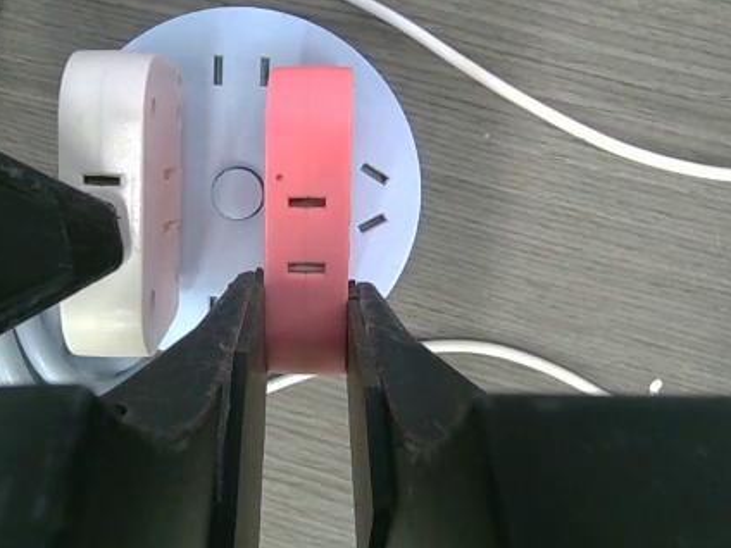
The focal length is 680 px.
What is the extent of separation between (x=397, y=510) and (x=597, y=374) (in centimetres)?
15.9

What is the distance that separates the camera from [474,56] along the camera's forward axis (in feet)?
0.664

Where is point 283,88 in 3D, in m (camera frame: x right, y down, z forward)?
(-0.015, -0.034, 0.122)

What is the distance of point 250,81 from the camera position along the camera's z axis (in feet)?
0.569

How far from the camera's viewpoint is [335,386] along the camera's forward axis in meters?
0.226

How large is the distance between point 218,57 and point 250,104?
0.59 inches

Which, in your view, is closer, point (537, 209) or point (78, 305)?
point (78, 305)

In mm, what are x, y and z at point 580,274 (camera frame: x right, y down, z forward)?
(67, 0, 215)

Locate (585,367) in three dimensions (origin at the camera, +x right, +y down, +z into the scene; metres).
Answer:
(0.069, 0.029, 0.221)

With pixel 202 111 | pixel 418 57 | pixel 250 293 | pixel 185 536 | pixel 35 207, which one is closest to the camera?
pixel 185 536

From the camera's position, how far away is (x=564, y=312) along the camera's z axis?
0.218 metres

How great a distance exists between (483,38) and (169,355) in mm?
148

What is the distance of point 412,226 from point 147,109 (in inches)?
2.90

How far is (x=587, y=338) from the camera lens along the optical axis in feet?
0.720

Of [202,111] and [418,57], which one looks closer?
[202,111]

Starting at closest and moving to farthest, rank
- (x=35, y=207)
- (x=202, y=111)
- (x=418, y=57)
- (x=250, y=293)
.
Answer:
(x=35, y=207) → (x=250, y=293) → (x=202, y=111) → (x=418, y=57)

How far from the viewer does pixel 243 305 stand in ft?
0.408

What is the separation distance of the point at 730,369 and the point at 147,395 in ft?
0.645

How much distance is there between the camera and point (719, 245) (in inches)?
8.33

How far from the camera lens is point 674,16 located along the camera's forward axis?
19.8 centimetres

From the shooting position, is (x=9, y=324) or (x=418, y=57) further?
(x=418, y=57)

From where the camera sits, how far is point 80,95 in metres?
0.135

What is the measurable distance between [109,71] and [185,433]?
98mm
